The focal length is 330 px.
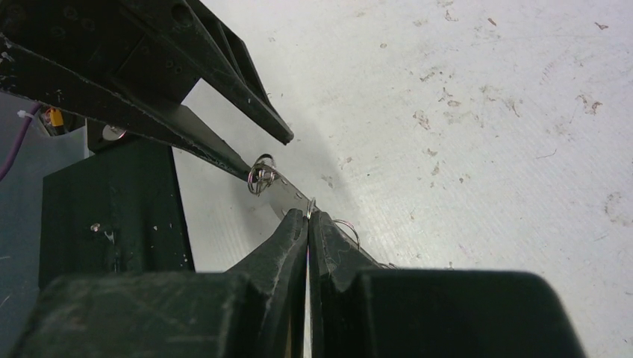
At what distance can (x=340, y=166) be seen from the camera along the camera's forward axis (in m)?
0.279

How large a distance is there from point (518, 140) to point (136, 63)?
10.80 inches

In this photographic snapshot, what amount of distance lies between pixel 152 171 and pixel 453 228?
10.72 inches

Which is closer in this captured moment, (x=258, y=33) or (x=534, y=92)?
(x=534, y=92)

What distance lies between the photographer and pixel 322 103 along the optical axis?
1.030 feet

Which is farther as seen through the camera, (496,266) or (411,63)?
(411,63)

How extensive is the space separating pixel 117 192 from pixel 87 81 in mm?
197

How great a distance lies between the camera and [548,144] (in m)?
0.254

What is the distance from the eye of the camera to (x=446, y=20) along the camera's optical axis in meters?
0.335

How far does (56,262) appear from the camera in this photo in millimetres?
283

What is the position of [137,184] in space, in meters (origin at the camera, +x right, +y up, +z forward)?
(-0.168, -0.006, 0.307)

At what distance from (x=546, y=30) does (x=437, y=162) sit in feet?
0.592

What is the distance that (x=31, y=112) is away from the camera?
380 millimetres

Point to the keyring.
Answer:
(262, 177)

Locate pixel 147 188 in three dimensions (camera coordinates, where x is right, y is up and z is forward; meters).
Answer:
(-0.157, -0.009, 0.303)

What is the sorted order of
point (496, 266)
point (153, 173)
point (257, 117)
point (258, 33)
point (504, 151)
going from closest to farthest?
point (257, 117) → point (496, 266) → point (504, 151) → point (153, 173) → point (258, 33)

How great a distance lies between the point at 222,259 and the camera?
25.9 cm

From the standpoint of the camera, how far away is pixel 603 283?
0.672ft
